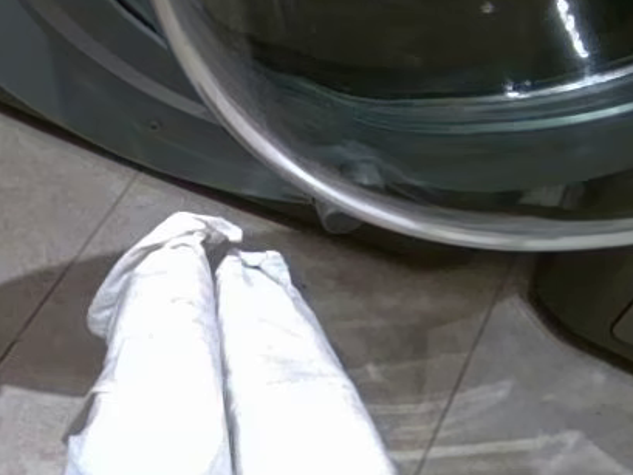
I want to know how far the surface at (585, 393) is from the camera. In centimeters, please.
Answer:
I'd estimate 89.8 cm.
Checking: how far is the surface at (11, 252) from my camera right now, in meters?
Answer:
The camera is 0.873 m from the surface at (11, 252).
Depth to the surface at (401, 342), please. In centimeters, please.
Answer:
Around 89.6 cm.
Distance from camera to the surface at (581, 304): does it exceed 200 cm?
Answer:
no
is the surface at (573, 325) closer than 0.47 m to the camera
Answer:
no
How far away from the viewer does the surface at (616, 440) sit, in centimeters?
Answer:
The depth is 87.6 cm.
